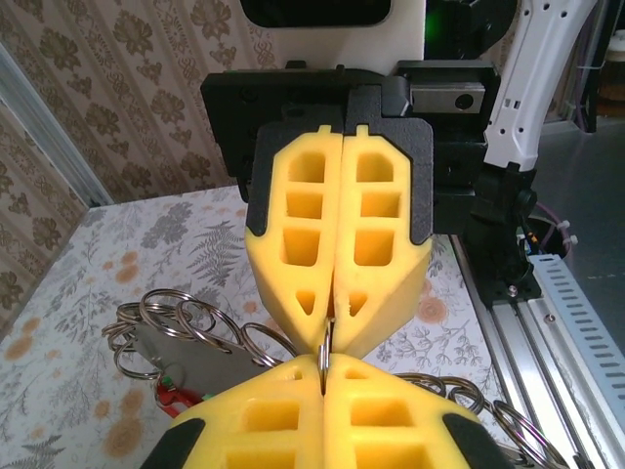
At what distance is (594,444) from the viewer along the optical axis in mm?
353

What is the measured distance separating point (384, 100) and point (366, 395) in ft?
0.288

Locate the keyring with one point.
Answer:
(323, 350)

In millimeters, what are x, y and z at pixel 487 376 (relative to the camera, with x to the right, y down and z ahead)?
(188, 155, 414)

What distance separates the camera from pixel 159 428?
441 mm

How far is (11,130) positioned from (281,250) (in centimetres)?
84.0

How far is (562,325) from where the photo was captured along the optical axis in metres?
0.439

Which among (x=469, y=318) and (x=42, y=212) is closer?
(x=469, y=318)

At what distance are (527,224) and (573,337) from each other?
0.190 m

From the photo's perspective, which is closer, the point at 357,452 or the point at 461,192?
the point at 357,452

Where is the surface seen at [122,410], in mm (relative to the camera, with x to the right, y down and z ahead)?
(-239, 218, 466)

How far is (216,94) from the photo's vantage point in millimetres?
128

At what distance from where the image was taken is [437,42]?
206mm

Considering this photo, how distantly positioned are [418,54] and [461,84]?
1.8 centimetres

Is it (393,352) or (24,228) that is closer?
(393,352)

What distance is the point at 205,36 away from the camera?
645mm

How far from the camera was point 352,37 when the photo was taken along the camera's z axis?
0.123 m

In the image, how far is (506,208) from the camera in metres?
0.436
